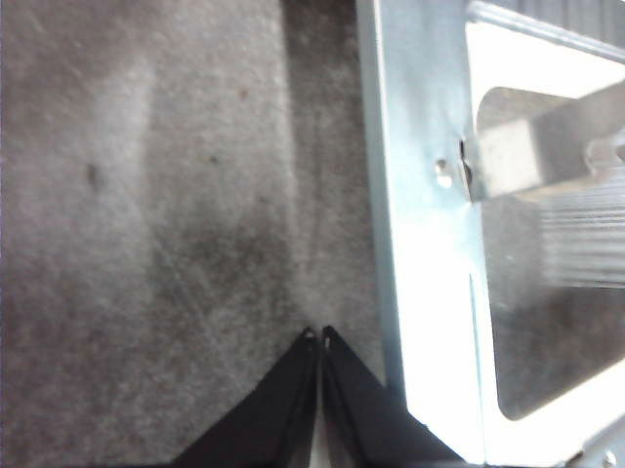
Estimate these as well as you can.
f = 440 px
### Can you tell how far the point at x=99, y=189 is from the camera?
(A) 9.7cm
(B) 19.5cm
A

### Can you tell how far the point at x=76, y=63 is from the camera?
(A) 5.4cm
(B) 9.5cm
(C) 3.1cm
B

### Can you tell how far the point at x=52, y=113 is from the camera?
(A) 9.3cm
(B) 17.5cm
A

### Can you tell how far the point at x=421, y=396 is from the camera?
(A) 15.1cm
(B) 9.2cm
B

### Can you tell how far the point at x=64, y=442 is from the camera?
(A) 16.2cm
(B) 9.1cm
B

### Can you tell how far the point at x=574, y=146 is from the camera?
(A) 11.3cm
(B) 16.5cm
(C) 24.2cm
A

